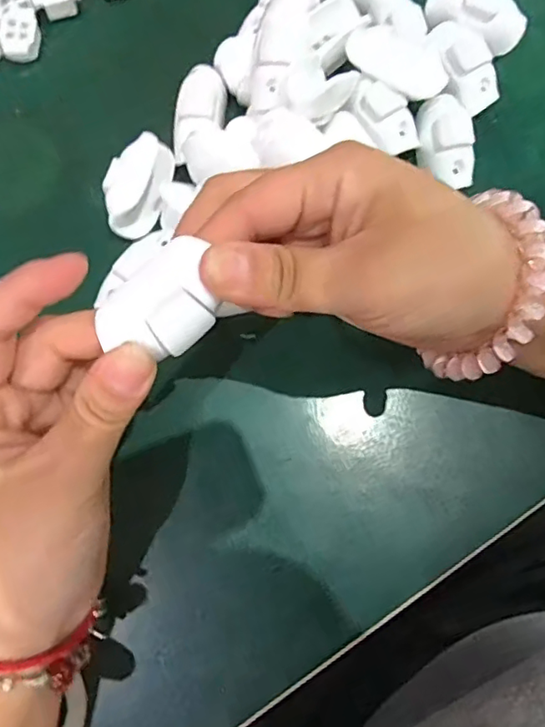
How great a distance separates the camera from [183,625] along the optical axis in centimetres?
25.6

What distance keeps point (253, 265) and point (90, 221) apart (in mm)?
149

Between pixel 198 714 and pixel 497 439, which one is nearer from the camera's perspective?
pixel 198 714

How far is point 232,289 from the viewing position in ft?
0.58

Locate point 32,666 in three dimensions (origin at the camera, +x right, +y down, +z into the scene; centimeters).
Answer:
(-8.0, 10.0, 18.7)

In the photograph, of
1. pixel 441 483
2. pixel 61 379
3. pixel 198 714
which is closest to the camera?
pixel 61 379

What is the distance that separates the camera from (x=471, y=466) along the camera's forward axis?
0.29 m

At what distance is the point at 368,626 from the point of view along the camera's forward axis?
0.26 metres

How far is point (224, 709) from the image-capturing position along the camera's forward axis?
250mm

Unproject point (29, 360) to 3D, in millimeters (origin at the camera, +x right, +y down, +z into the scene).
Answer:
(-85, -1, 192)

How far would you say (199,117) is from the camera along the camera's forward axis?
27.4 cm

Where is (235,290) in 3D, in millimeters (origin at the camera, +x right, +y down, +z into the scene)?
(-12, -23, 177)

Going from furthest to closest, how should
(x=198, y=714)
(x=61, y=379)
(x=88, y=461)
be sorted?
(x=198, y=714), (x=61, y=379), (x=88, y=461)

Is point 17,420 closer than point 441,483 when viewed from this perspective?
Yes

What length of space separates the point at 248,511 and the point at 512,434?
0.452 ft

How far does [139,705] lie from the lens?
0.25m

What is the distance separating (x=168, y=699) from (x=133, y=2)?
359 mm

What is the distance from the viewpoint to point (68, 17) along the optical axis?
0.30 meters

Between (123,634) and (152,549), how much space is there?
0.04 m

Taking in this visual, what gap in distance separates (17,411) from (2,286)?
0.04 metres

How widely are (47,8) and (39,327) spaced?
0.695ft

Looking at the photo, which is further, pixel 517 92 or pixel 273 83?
pixel 517 92

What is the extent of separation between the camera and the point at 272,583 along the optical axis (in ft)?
0.87
